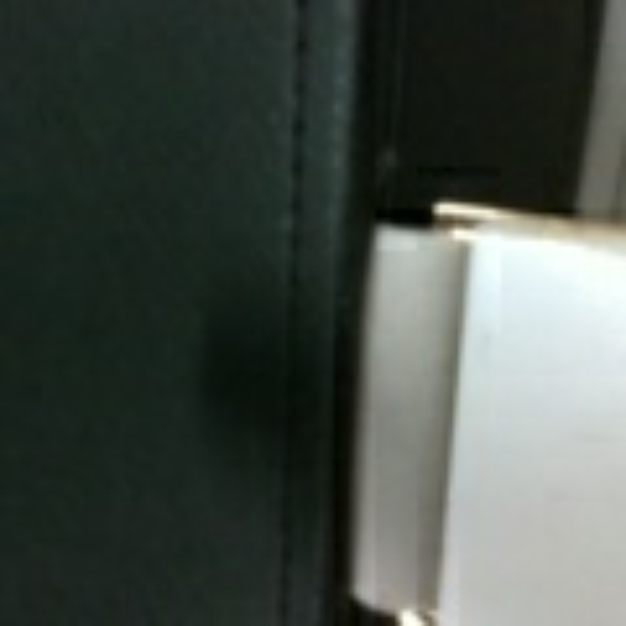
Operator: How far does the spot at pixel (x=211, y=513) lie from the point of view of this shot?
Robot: 94 millimeters
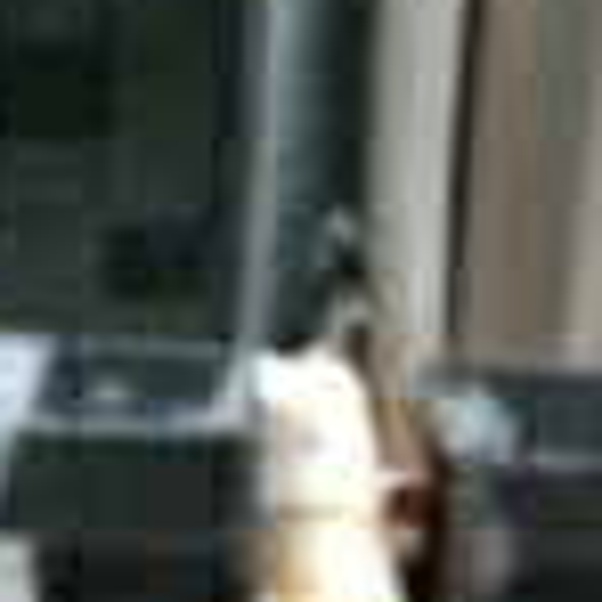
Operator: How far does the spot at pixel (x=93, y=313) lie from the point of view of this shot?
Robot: 393 millimeters
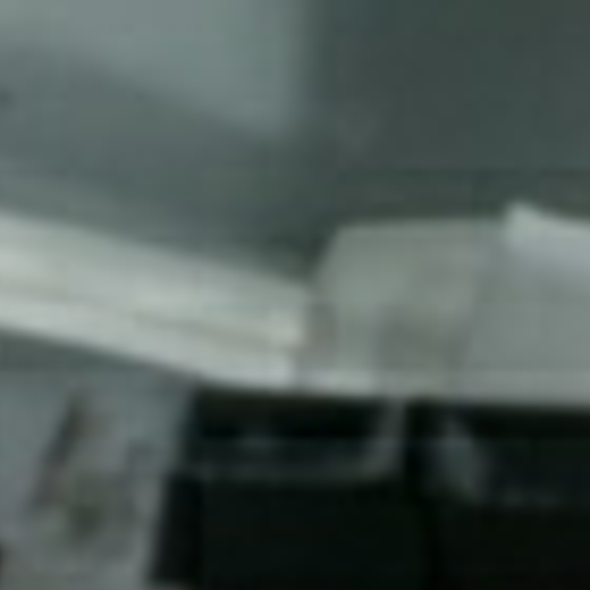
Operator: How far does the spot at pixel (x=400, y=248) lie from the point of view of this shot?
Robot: 77 millimeters
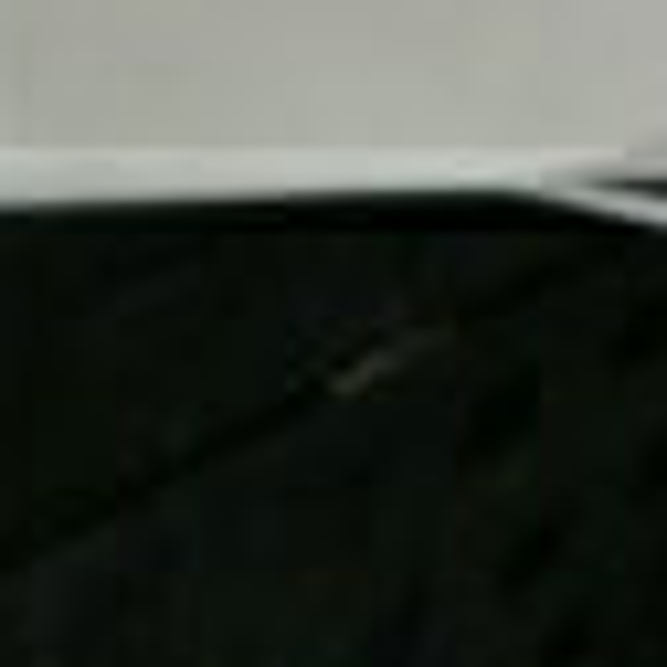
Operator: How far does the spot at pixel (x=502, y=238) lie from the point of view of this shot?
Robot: 452 millimeters
